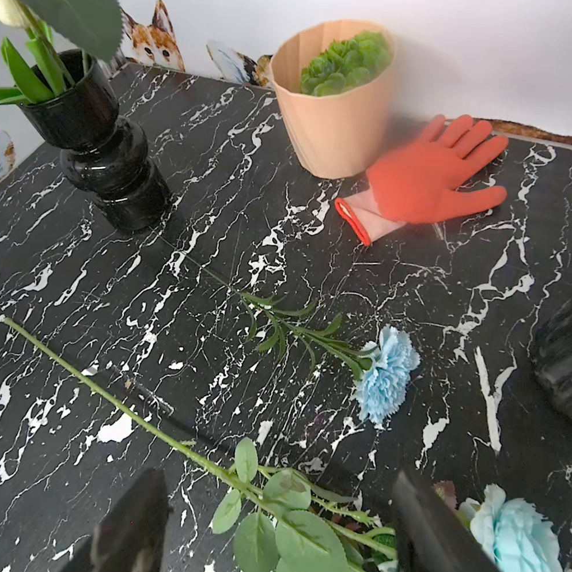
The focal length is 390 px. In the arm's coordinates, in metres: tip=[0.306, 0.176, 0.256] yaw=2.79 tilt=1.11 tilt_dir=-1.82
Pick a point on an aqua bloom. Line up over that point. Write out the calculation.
Aqua bloom: at (382, 388)
Where the gripper would land: (344, 541)
Offset right in the image ≈ 0.038 m
Offset up in the image ≈ 0.090 m
Image right, in the arm's axes = (cos(yaw), sin(yaw)) = (cos(2.79), sin(2.79)) = (-0.939, 0.344)
Image up, in the arm's axes = (-sin(yaw), cos(yaw)) = (-0.344, -0.939)
Move = offset right · image right + offset up · image up = 0.038 · (-0.939, 0.344) + 0.090 · (-0.344, -0.939) = (-0.067, -0.071) m
Target = tip + move = (0.306, 0.176) + (-0.067, -0.071) = (0.239, 0.105) m
Distance to move = √((-0.067)² + (-0.071)²) = 0.098 m
Lined up before moving (within 0.02 m)? 0.098 ≥ 0.02, so no
